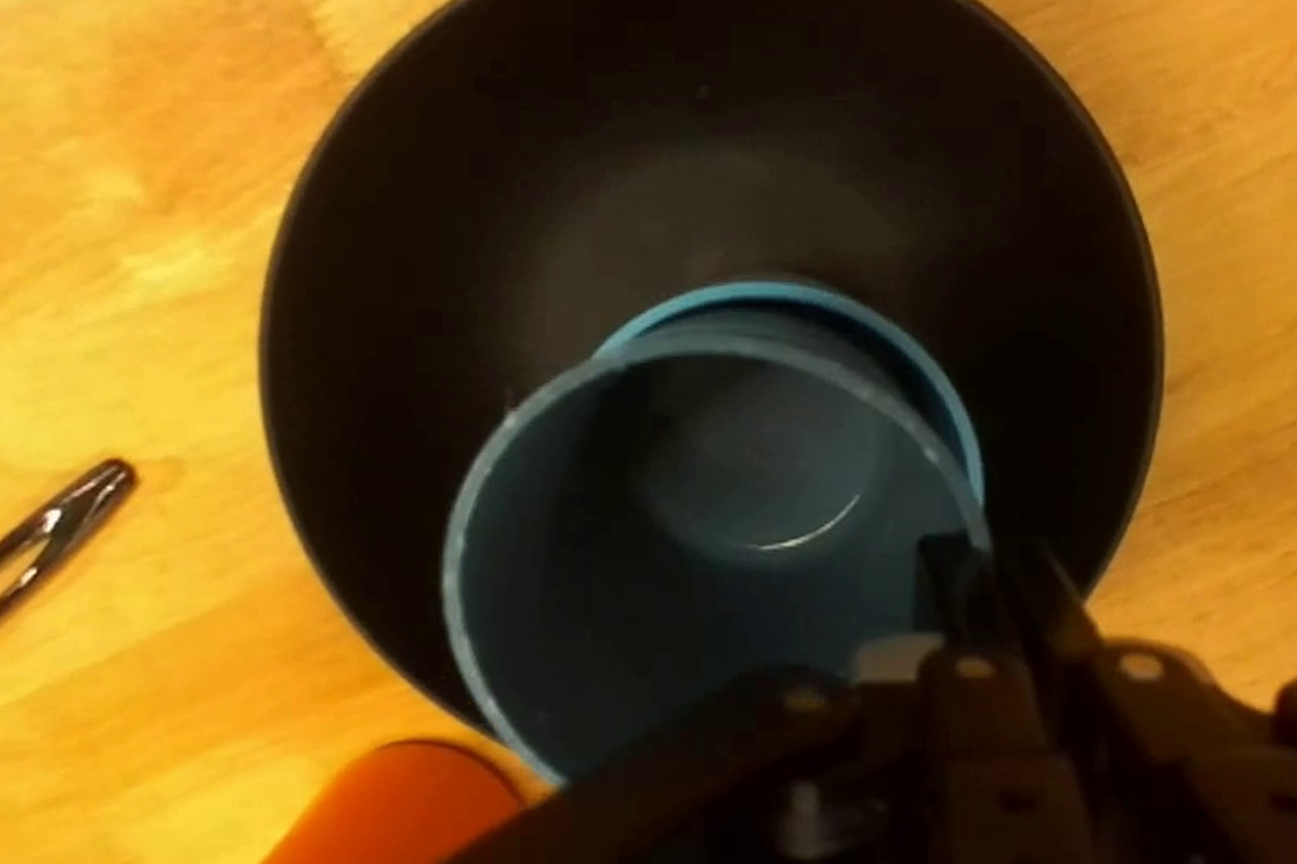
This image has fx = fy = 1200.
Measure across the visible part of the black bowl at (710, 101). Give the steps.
Actual span ≈ 16.2 cm
Edge pixels: (263, 396), (1127, 190)
Span in the image = √((1127 - 263)² + (396 - 190)²) = 888 px
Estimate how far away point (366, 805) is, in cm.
29.1
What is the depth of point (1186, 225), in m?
0.28
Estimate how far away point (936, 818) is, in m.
0.10
